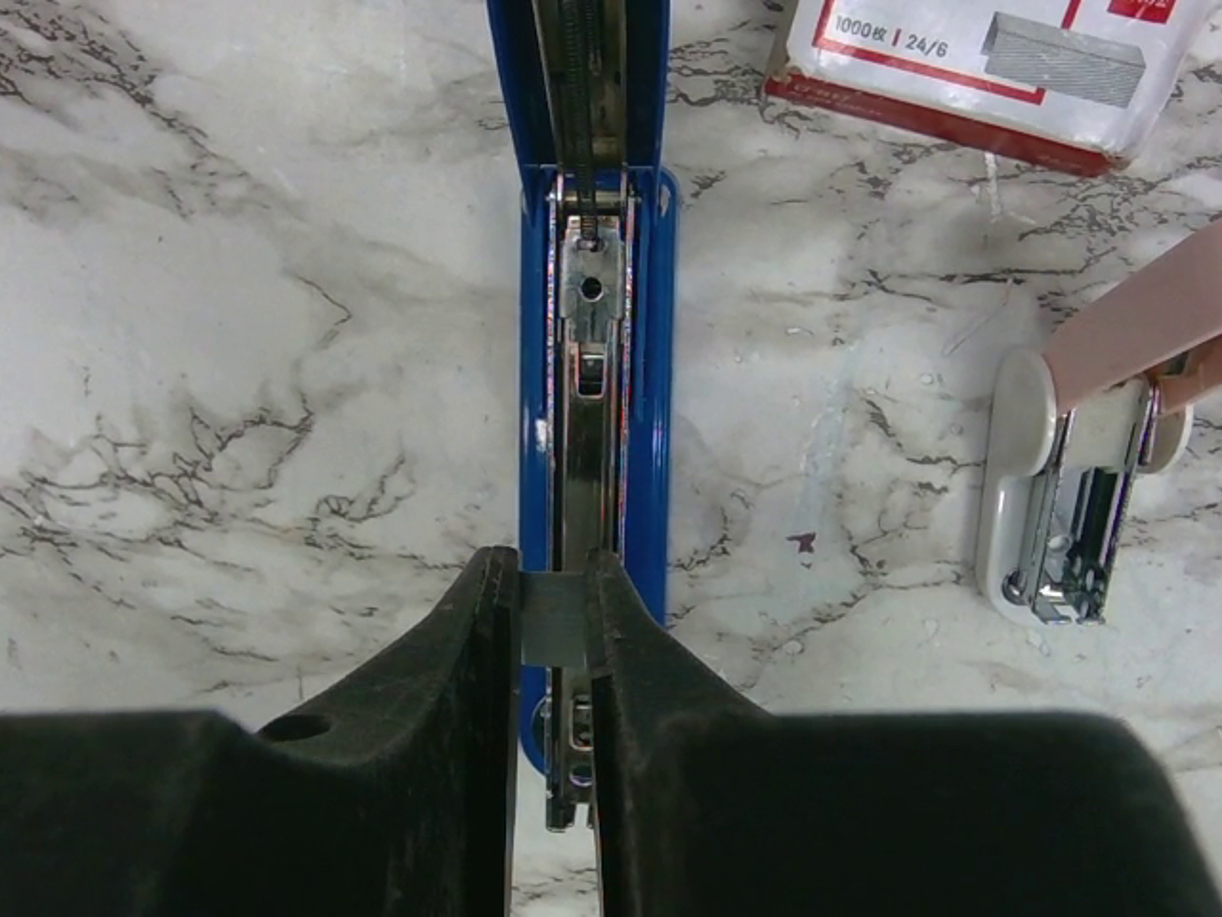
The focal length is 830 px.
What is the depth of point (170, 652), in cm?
22.1
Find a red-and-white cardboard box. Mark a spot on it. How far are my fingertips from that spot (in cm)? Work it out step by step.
Where the fingertips would meet: at (554, 568), depth ≈ 14.9 cm
Red-and-white cardboard box: at (1026, 77), depth ≈ 14.6 cm
Ahead = object depth − fingertip depth = 14.6 − 14.9 = -0.3 cm
Right of the fingertips ≈ 8.4 cm
Down from the fingertips ≈ -8.8 cm
Straight-line distance = √(ahead² + right² + down²) = √((-0.3)² + 8.4² + (-8.8)²) = 12.2 cm
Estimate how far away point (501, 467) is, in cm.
19.6
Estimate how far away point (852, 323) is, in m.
0.178
